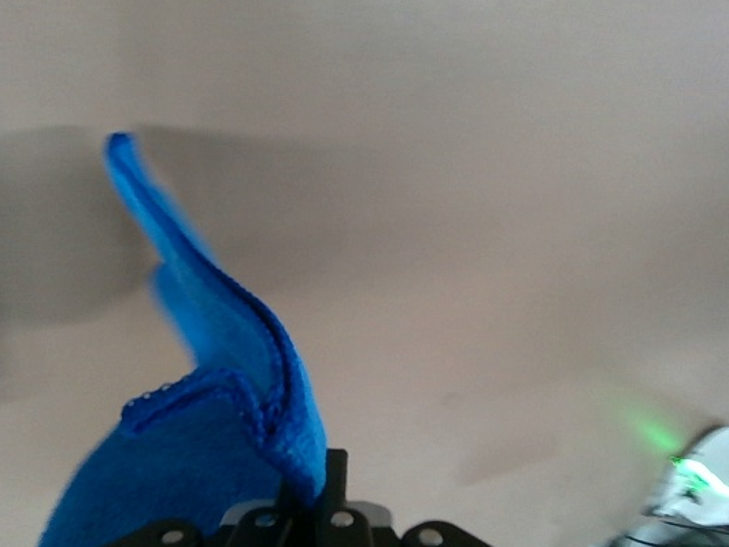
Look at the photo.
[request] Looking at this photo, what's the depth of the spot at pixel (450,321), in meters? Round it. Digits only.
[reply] 0.58
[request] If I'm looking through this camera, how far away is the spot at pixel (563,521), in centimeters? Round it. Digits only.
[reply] 92
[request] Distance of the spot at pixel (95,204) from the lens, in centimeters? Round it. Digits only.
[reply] 37
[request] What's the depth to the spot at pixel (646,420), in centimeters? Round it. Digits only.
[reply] 88
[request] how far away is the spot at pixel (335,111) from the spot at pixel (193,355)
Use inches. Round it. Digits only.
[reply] 10
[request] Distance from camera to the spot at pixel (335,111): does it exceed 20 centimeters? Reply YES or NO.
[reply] YES
